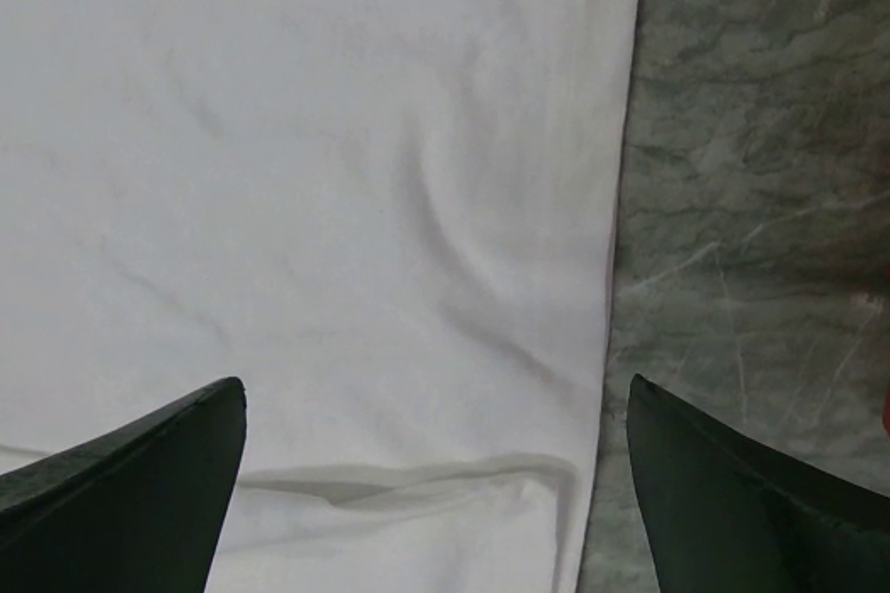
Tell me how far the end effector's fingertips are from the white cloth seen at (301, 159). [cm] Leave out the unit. 12.8
